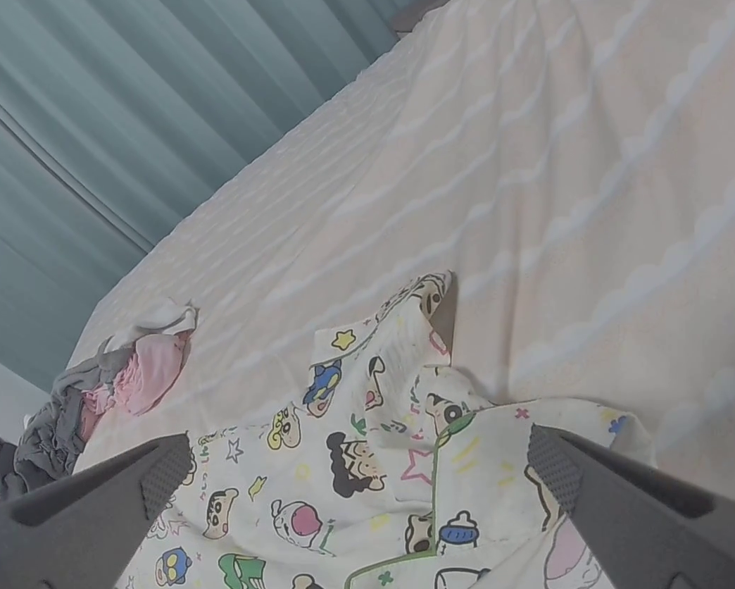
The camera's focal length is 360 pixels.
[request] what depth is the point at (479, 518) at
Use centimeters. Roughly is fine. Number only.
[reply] 16
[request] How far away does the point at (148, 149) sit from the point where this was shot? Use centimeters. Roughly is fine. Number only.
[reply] 121
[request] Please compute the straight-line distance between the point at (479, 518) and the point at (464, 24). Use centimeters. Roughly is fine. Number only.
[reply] 59
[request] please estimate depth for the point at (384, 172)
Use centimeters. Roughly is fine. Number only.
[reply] 46
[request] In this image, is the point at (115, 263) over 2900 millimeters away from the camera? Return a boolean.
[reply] false
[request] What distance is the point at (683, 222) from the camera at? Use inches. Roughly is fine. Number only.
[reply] 7
